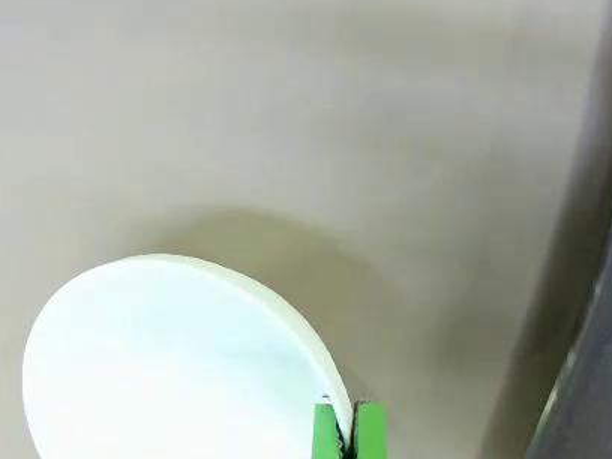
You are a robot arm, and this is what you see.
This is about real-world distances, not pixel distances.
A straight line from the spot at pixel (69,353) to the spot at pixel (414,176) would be 13.5 cm long.
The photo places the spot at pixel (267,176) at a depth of 19.0 cm.
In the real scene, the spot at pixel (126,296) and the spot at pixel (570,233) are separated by 15.3 cm, point to point.
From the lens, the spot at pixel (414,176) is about 18.2 cm away.
